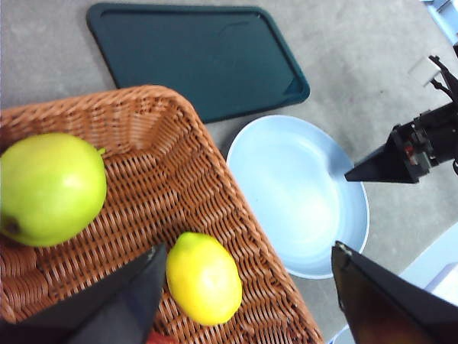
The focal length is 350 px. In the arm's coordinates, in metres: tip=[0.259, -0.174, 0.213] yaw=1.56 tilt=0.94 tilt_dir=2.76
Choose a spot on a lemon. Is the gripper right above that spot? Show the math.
Lemon: pixel (202, 277)
Going straight down, the gripper lands at: (142, 320)
Offset right in the picture ≈ 0.028 m
Offset up in the picture ≈ 0.023 m
Picture right, in the arm's axes = (cos(yaw), sin(yaw)) = (cos(1.56), sin(1.56)) = (0.011, 1.000)
Picture up, in the arm's axes = (-sin(yaw), cos(yaw)) = (-1.000, 0.011)
Move = offset right × picture right + offset up × picture up = 0.028 × (0.011, 1.000) + 0.023 × (-1.000, 0.011) = (-0.023, 0.028) m
Target = tip + move = (0.259, -0.174) + (-0.023, 0.028) = (0.236, -0.146) m
Length of the move = √((-0.023)² + 0.028²) = 0.036 m
Lined up (within 0.02 m)? 0.036 ≥ 0.02, so no
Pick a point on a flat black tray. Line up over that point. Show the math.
Flat black tray: pixel (199, 57)
Going straight down, the gripper lands at: (142, 320)
Offset right in the picture ≈ 0.024 m
Offset up in the picture ≈ 0.311 m
Picture right, in the arm's axes = (cos(yaw), sin(yaw)) = (cos(1.56), sin(1.56)) = (0.011, 1.000)
Picture up, in the arm's axes = (-sin(yaw), cos(yaw)) = (-1.000, 0.011)
Move = offset right × picture right + offset up × picture up = 0.024 × (0.011, 1.000) + 0.311 × (-1.000, 0.011) = (-0.311, 0.027) m
Target = tip + move = (0.259, -0.174) + (-0.311, 0.027) = (-0.052, -0.147) m
Length of the move = √((-0.311)² + 0.027²) = 0.312 m
Lined up to begin with (within 0.02 m)? 0.312 ≥ 0.02, so no
